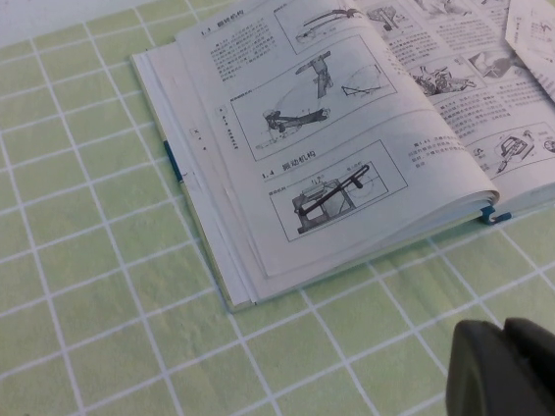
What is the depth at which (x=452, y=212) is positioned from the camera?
394 mm

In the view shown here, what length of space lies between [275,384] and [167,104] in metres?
0.253

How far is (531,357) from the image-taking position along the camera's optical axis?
0.311 ft

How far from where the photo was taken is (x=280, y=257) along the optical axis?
392 mm

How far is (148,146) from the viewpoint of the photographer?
465 mm

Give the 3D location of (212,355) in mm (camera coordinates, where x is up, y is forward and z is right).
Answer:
(-89, 357, -39)

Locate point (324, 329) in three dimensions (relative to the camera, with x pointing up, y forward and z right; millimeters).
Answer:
(-76, 369, 29)

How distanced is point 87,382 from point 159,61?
0.291 m

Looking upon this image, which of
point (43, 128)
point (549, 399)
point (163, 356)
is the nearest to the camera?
point (549, 399)

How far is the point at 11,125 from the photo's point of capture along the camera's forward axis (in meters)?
0.478

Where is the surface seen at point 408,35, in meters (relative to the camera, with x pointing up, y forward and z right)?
(0.151, 0.526, 0.114)

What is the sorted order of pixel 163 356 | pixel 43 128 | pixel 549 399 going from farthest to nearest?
pixel 43 128
pixel 163 356
pixel 549 399

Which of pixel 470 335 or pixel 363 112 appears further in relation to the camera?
pixel 363 112

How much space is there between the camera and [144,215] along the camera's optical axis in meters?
0.423

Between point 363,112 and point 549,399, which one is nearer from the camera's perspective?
point 549,399

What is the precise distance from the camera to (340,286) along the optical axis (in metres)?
0.389

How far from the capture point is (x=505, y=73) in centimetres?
49.6

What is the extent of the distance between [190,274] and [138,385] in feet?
0.261

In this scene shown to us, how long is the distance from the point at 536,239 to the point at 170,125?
28.6cm

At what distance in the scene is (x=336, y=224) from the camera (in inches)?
15.61

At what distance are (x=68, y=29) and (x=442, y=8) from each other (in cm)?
34.8

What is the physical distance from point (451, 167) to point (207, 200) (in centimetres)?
17.0
